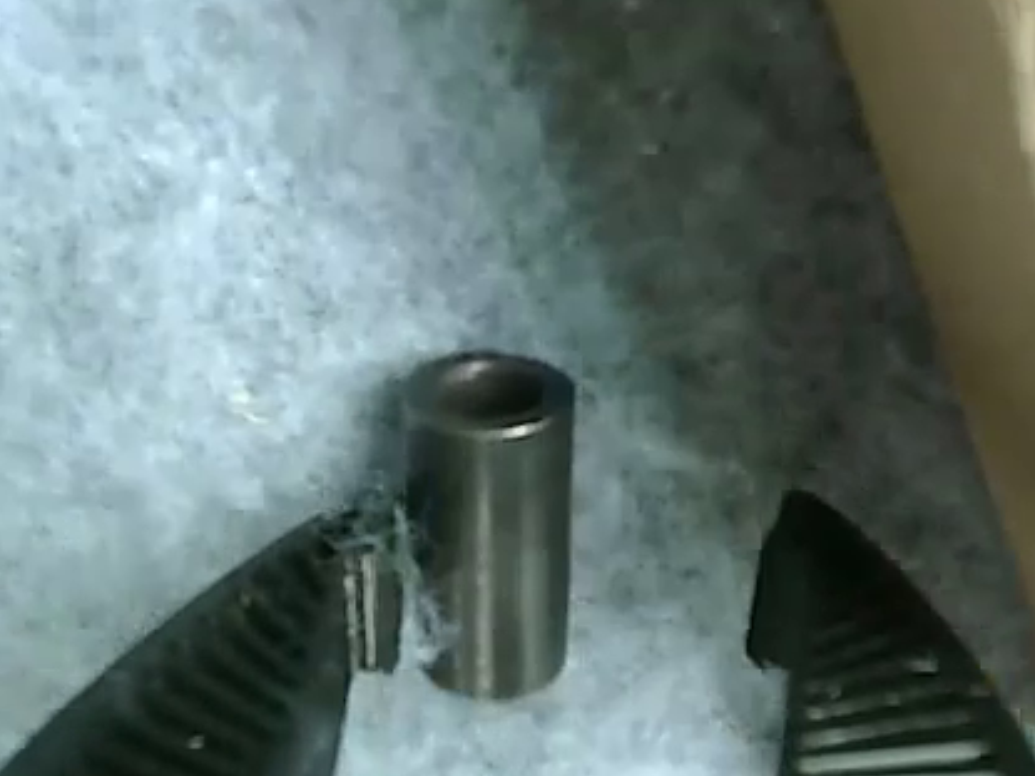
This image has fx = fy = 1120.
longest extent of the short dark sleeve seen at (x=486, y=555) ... 36 millimeters
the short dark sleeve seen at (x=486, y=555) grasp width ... 16 millimeters
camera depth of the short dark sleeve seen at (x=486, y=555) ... 110 millimeters
